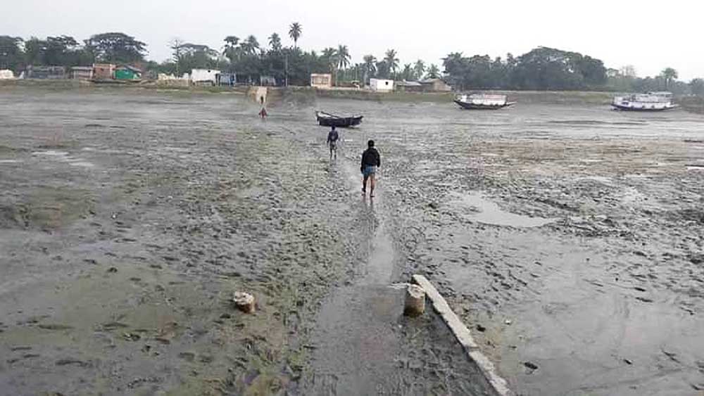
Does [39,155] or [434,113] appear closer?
[39,155]

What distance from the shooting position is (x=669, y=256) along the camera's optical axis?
37.8 feet

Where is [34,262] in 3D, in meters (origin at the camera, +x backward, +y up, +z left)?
(-8.88, -0.95, 4.63)

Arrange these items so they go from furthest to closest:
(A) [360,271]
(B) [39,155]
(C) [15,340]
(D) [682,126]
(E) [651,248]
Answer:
(D) [682,126], (B) [39,155], (E) [651,248], (A) [360,271], (C) [15,340]

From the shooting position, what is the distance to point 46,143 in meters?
24.1

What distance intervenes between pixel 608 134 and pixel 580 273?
39.8m

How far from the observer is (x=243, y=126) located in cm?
4000

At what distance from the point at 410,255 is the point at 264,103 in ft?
187

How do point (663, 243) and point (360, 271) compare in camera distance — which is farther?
point (663, 243)

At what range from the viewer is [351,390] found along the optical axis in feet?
19.1

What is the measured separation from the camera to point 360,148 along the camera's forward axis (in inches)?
1182

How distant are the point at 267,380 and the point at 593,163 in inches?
937

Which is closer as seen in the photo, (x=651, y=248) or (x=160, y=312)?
(x=160, y=312)

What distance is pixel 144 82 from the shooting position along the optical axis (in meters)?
78.8

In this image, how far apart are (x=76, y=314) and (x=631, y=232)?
1132 cm

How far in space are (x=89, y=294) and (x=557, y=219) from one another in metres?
10.6

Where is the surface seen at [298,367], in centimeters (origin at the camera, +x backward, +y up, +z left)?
(-620, -173, 54)

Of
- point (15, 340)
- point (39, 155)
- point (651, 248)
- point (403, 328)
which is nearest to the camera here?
point (15, 340)

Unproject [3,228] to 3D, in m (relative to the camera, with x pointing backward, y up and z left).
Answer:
(-10.66, -0.53, 6.11)

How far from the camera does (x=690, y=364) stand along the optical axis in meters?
6.98

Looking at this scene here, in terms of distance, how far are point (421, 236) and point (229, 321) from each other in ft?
19.8

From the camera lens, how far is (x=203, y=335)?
666cm

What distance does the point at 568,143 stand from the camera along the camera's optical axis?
3672cm
